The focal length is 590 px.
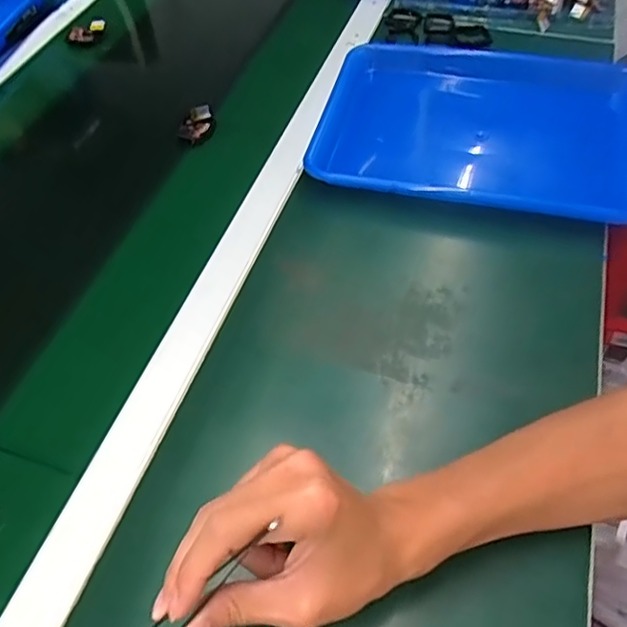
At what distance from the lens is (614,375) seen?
1013 mm

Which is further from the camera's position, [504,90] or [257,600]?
[504,90]

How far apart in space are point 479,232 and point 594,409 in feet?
0.759

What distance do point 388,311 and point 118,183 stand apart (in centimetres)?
108.5

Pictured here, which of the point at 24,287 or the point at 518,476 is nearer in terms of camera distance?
the point at 518,476

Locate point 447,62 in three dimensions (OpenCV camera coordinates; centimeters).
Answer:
(15.6, -29.3, 68.2)

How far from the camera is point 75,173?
1.338 m

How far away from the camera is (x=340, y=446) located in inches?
17.93

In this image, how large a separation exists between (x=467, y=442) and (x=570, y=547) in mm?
91

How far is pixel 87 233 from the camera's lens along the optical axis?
1382 millimetres

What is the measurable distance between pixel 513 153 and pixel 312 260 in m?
0.251

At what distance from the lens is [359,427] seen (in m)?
0.456

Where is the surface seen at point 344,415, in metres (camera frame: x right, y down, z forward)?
(0.024, 0.078, 0.460)

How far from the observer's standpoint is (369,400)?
0.458 meters

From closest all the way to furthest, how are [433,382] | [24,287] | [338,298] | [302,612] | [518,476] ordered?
[302,612] < [518,476] < [433,382] < [338,298] < [24,287]

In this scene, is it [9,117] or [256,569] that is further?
[9,117]

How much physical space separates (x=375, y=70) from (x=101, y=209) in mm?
898

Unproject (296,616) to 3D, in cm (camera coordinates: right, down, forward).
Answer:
(-0.9, 15.0, 30.3)

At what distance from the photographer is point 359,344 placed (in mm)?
477

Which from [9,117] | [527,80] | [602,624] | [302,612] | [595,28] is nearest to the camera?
[302,612]

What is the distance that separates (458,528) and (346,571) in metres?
0.076

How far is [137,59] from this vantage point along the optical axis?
97.30 inches

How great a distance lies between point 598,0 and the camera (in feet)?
2.518
